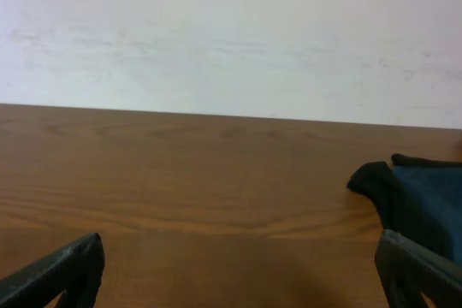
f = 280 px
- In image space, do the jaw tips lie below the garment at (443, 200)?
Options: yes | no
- yes
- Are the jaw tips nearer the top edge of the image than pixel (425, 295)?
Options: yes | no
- yes
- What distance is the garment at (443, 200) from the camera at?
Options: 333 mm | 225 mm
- 333 mm
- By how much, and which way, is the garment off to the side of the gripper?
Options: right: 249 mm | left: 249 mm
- right: 249 mm
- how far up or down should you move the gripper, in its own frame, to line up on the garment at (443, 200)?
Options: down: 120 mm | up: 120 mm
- down: 120 mm
